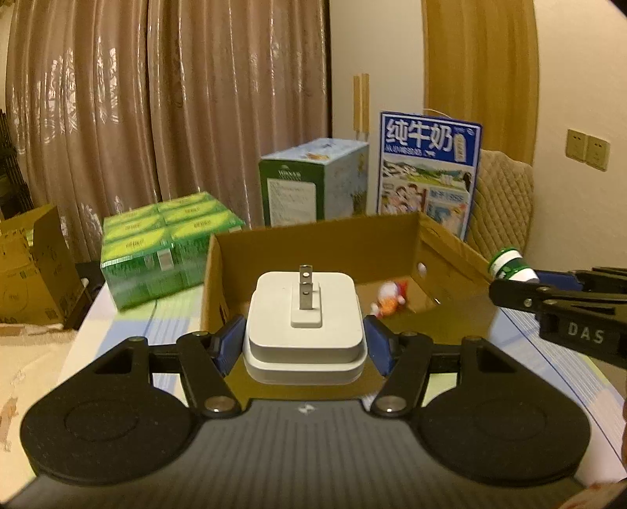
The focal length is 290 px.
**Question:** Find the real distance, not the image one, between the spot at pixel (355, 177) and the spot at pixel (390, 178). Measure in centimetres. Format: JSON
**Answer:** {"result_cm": 9.7}

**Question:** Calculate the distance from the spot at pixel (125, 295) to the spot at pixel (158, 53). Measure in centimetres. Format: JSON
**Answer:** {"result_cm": 118.5}

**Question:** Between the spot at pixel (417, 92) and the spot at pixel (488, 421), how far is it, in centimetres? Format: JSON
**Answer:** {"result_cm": 77.4}

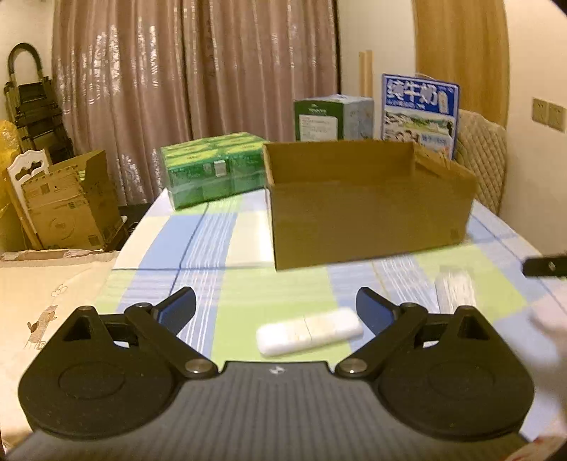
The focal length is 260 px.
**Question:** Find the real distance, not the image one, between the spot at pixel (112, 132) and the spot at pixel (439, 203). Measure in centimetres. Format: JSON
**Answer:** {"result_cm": 176.1}

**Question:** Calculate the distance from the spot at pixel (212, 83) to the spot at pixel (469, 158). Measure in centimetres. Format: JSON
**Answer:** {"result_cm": 133.4}

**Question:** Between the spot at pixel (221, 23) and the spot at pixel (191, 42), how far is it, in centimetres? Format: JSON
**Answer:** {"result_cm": 21.1}

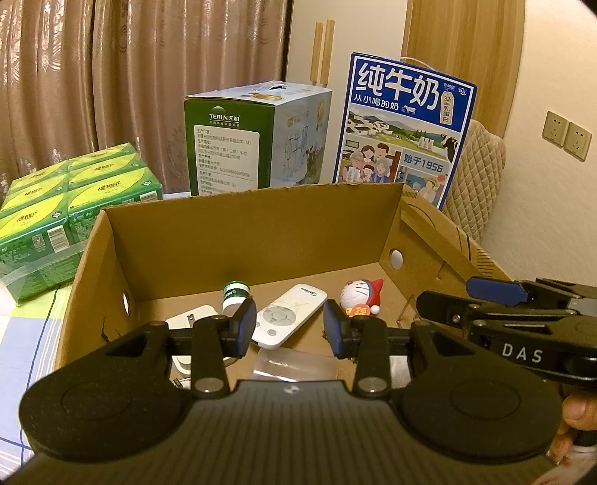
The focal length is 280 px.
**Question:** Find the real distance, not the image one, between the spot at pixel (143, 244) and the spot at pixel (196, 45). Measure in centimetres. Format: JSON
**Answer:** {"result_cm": 112.1}

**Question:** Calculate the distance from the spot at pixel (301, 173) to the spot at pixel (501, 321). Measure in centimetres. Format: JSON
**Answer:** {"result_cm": 37.7}

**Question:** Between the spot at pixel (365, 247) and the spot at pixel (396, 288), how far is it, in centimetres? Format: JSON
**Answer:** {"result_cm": 7.1}

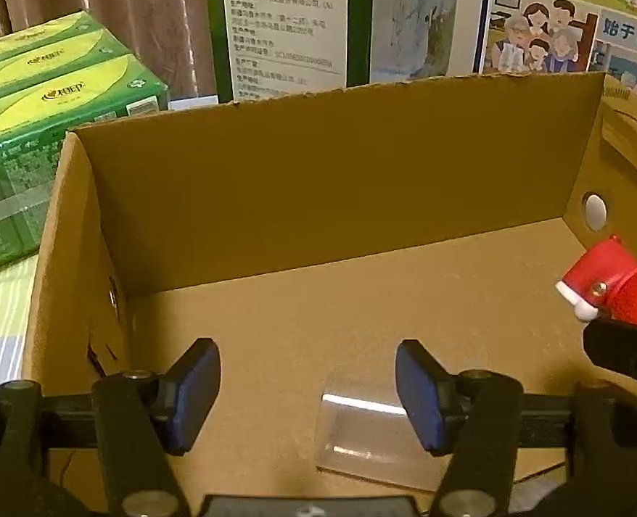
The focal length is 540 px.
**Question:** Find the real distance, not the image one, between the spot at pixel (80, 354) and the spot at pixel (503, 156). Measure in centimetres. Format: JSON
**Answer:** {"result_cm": 27.4}

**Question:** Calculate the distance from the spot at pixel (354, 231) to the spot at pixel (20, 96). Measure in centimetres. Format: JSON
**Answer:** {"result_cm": 26.5}

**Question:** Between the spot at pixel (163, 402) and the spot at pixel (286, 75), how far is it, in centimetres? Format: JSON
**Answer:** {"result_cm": 30.3}

